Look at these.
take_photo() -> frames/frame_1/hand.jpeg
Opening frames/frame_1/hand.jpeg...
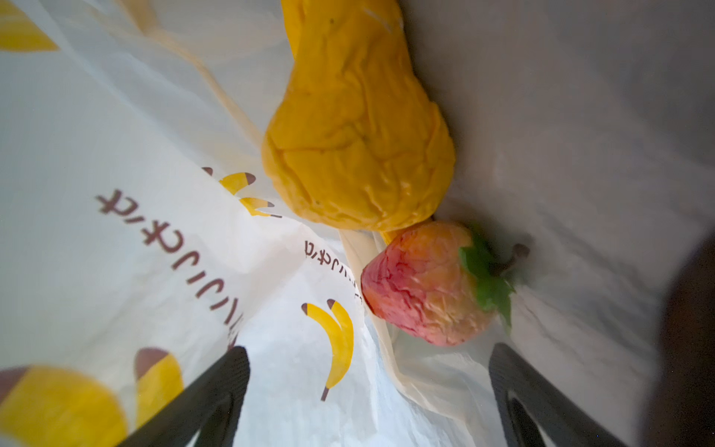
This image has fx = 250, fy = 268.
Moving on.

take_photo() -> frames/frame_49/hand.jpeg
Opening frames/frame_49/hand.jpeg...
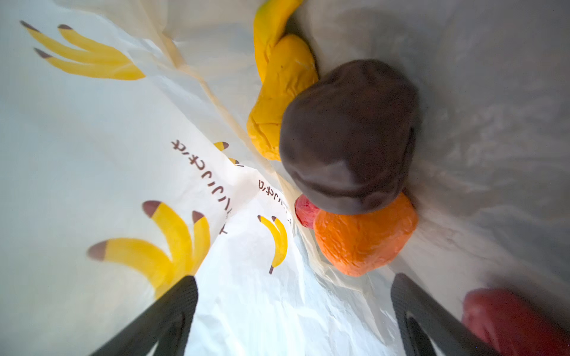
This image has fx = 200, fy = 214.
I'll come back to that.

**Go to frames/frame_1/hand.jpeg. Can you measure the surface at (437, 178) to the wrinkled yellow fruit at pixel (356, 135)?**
It's about 2.9 centimetres.

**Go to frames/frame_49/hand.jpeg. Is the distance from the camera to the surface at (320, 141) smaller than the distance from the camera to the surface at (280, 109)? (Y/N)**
Y

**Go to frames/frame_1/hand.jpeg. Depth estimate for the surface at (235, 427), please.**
Maybe 8.6 centimetres.

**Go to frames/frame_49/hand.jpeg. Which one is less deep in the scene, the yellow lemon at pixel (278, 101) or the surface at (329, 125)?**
The surface at (329, 125).

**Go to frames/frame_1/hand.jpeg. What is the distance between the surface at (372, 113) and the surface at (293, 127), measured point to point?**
The distance is about 2.3 centimetres.

